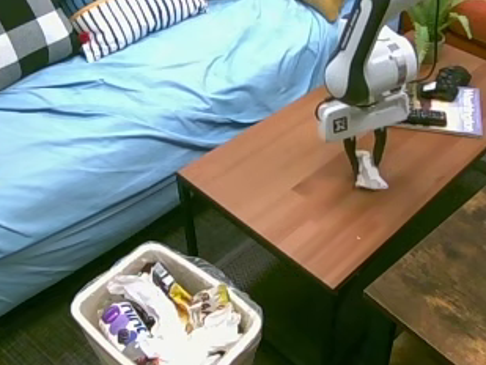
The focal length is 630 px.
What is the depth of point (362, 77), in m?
1.06
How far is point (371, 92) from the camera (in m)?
1.09
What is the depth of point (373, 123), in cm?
128.4
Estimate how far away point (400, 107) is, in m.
1.30
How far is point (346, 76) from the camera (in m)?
1.07
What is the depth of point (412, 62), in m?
1.12
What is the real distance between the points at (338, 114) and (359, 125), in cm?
5.7
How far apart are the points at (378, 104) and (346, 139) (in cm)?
9.5
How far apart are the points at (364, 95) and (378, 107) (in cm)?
20.7
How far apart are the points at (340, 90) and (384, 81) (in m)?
0.08
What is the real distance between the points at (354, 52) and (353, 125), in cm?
25.2
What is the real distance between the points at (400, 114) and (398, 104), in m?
0.02
